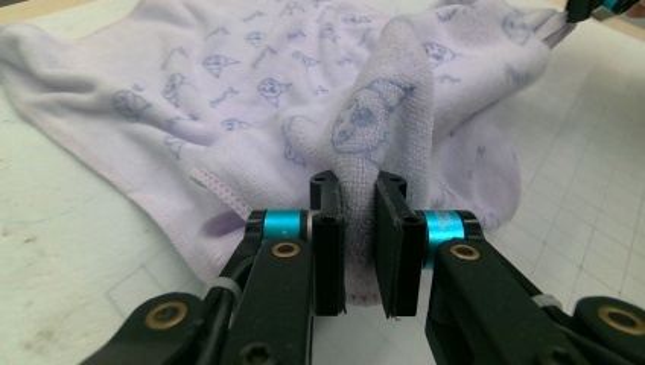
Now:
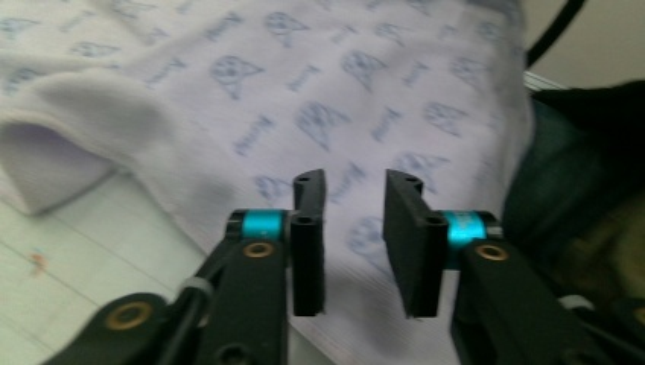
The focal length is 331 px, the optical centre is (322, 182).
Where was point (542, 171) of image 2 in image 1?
out of view
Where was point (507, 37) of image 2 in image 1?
out of view
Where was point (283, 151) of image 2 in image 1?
hidden
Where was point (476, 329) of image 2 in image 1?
on the gripper
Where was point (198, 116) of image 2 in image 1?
hidden
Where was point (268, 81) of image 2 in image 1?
hidden
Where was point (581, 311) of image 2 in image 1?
on the gripper
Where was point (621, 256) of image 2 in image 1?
out of view
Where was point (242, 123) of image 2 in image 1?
hidden
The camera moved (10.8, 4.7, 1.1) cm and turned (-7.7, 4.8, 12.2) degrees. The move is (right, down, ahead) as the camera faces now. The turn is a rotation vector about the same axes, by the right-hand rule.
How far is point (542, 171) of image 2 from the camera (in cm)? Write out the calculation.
Same point in image 1: out of view, so can't triangulate
Depth by eye ≈ 29.6 cm
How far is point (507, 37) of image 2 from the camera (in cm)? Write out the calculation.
Same point in image 1: out of view, so can't triangulate
Depth by eye ≈ 25.2 cm
